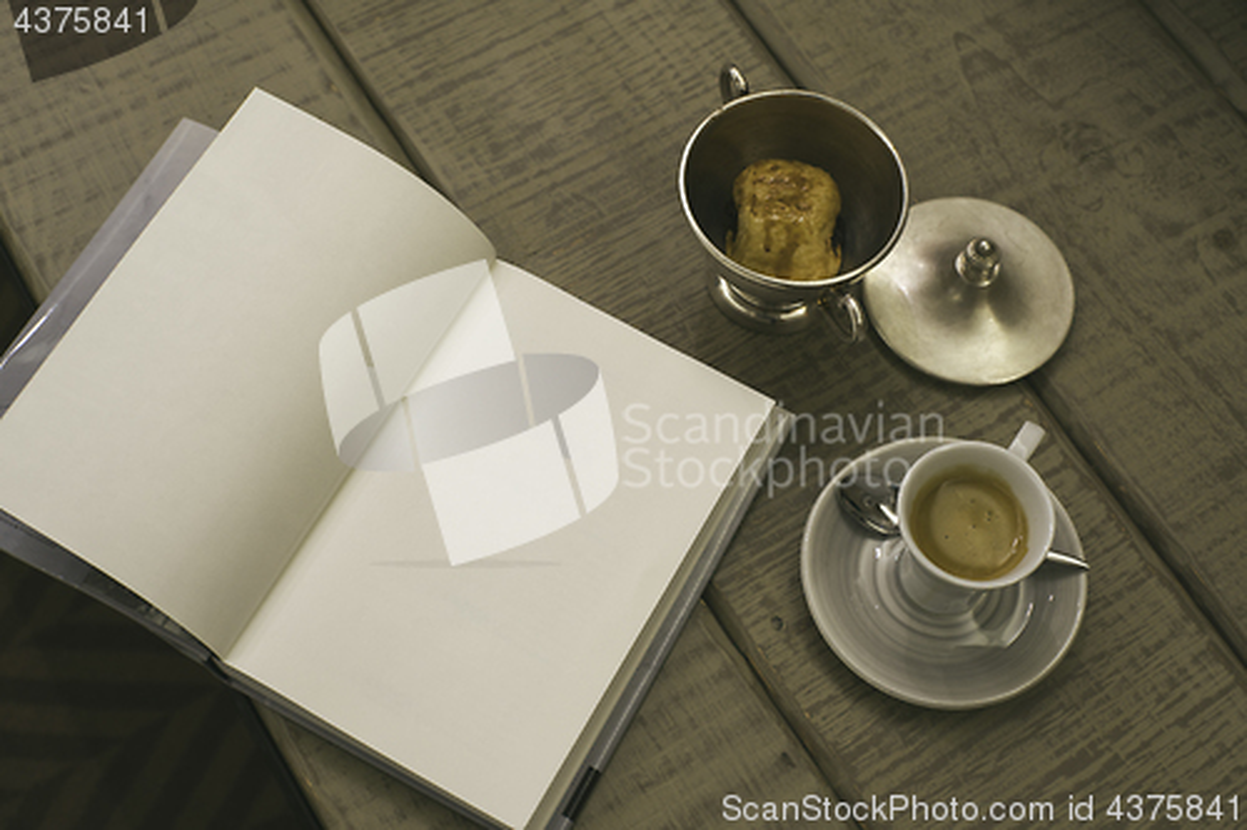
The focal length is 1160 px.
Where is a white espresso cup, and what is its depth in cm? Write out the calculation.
Location: (1021, 489)
Endpoints: (919, 604), (1036, 424)
Size in the image = sqrt((1036 - 919)^2 + (604 - 424)^2) = 215 px
True size: about 8.5 cm
Distance from the camera = focal length * true size / size in the image = 1160 * 8.5 / 215 = 45.9 cm
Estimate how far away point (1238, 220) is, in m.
0.55
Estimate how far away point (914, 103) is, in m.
0.57
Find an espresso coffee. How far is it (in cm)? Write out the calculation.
Location: (968, 524)
Endpoints: (921, 489), (1021, 559)
Size in the image = sqrt((1021 - 921)^2 + (559 - 489)^2) = 122 px
True size: about 4.9 cm
Distance from the camera = focal length * true size / size in the image = 1160 * 4.9 / 122 = 46.6 cm
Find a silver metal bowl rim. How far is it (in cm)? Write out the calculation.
Location: (779, 280)
Endpoints: (682, 160), (904, 228)
Size in the image = sqrt((904 - 682)^2 + (228 - 160)^2) = 232 px
True size: about 9.2 cm
Distance from the camera = focal length * true size / size in the image = 1160 * 9.2 / 232 = 46.0 cm
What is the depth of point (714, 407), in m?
0.51
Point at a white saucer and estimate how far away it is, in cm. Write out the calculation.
Location: (921, 636)
Endpoints: (801, 549), (1056, 664)
Size in the image = sqrt((1056 - 801)^2 + (664 - 549)^2) = 280 px
True size: about 11.8 cm
Distance from the camera = focal length * true size / size in the image = 1160 * 11.8 / 280 = 48.9 cm
